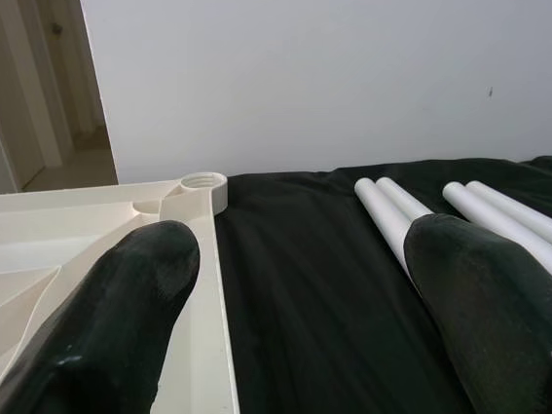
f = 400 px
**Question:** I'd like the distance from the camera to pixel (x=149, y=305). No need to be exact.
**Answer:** 7cm

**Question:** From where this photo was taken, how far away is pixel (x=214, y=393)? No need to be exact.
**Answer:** 21cm

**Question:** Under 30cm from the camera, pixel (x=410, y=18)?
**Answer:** No

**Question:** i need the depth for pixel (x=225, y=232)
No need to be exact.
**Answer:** 42cm

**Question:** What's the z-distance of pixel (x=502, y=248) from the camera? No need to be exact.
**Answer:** 7cm

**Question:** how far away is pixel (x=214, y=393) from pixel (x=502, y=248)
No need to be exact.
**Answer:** 18cm

